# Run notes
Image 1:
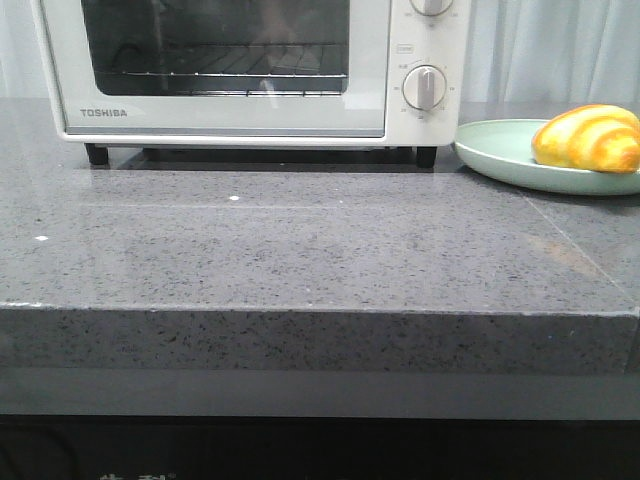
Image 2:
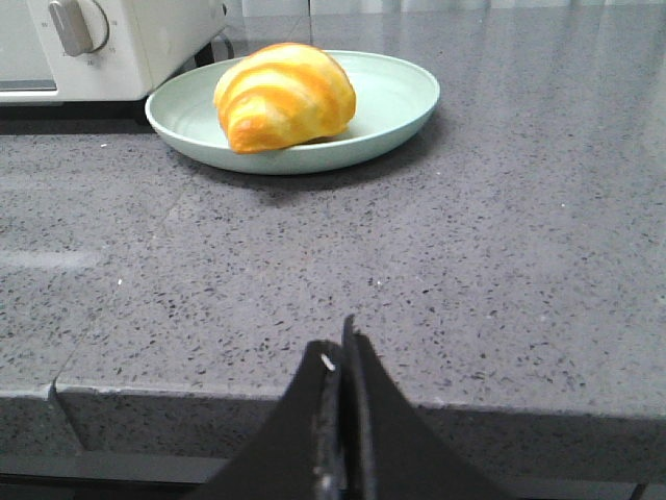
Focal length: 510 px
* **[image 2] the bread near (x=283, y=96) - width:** 0.078 metres
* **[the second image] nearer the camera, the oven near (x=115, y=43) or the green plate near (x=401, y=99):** The oven
